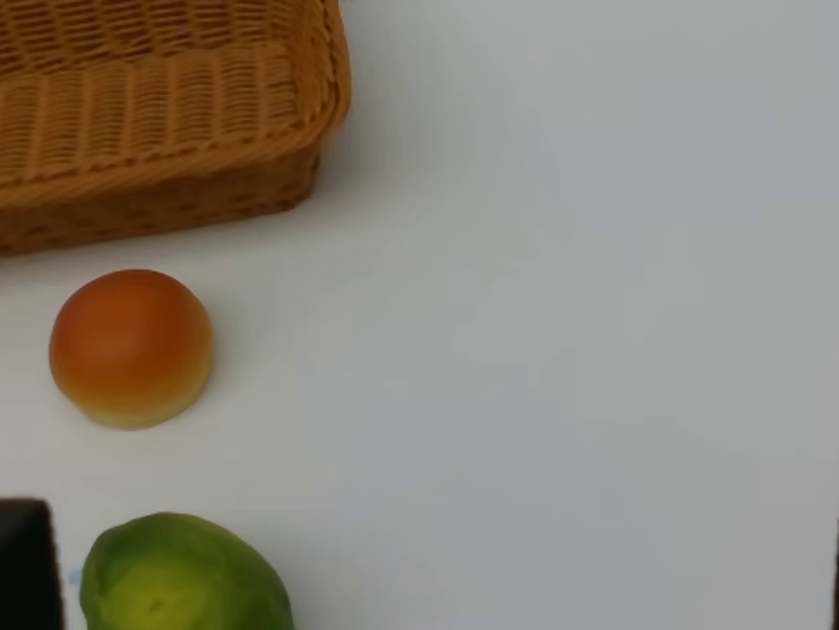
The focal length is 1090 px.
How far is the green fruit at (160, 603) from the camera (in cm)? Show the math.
True size ≈ 6.8 cm
Edges: (79, 603), (290, 603)
Size in pixels = 290 - 79 = 211 px
Depth = focal length × true size / size in pixels = 1090 × 6.8 / 211 = 35.1 cm
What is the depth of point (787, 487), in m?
0.41
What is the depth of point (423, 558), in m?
0.41
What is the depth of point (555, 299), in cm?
48.7
